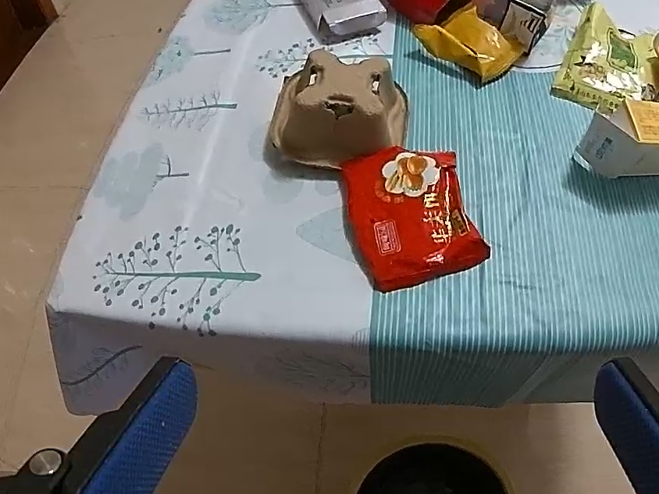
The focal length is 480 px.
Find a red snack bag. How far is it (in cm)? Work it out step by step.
Pixel: (412, 218)
Edge pixels: (352, 233), (461, 196)
Size in pixels = sqrt((461 - 352)**2 + (233 - 196)**2) = 115 px
Real size ~ 7.6 cm
Depth = focal length * real size / size in pixels = 480 * 7.6 / 115 = 31.7 cm
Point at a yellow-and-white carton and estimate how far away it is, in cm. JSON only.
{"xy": [658, 144], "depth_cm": 30.7}
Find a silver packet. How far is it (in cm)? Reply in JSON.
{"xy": [338, 1], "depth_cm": 44.3}
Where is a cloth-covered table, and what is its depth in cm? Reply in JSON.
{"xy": [588, 261], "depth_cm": 31.2}
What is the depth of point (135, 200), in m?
0.338
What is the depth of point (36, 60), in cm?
157.2
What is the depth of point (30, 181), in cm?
120.5
